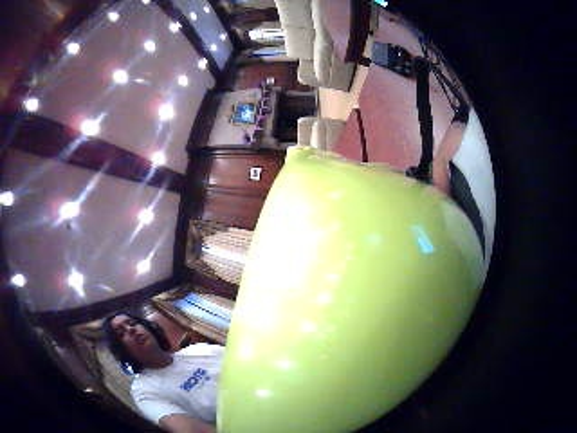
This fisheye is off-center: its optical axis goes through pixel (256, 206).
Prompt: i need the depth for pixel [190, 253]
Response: 4.24 metres

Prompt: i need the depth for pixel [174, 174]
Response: 4.09 metres

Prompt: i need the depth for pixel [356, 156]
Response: 0.44 metres

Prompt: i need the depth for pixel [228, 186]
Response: 4.19 metres

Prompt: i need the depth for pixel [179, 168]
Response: 4.27 metres

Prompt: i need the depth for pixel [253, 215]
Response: 3.88 metres

